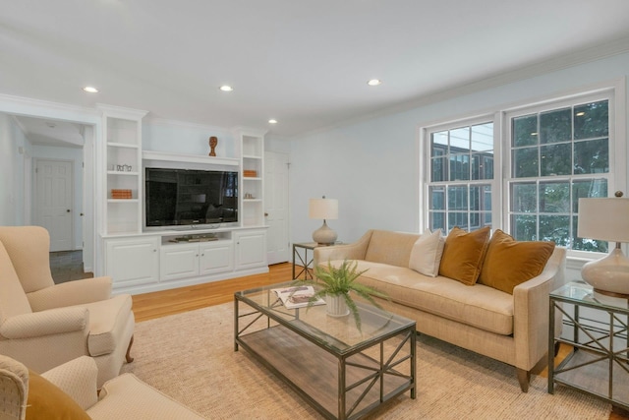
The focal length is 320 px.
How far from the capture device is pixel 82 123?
4074 millimetres

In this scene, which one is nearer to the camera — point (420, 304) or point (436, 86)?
point (420, 304)

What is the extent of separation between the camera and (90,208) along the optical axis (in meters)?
5.13

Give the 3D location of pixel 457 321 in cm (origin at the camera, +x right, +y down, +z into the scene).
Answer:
(102, 79, 226)

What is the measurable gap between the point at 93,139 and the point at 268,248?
3125mm

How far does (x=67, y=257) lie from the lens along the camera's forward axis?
21.5ft

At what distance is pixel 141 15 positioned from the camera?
6.68ft

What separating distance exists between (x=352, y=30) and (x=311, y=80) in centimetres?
94

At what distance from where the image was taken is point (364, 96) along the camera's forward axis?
11.8 feet

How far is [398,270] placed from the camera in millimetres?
3045

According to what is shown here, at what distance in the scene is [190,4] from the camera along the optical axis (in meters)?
1.94

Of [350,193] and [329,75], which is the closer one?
[329,75]

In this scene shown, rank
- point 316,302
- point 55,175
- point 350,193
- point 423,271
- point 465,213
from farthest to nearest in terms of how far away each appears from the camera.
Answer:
1. point 55,175
2. point 350,193
3. point 465,213
4. point 423,271
5. point 316,302

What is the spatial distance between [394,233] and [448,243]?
0.87m

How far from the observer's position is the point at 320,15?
2.05 metres

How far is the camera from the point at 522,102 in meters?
2.94

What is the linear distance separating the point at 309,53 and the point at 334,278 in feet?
5.90

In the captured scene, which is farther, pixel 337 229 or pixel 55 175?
pixel 55 175

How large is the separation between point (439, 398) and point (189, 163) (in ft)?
14.1

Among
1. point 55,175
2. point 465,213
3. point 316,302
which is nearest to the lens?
point 316,302

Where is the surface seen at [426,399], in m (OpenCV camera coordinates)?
(0.66, 1.12, 1.87)

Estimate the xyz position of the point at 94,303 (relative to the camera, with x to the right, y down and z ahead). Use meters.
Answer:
(-1.54, 0.65, 2.22)

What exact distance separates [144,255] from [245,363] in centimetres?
252
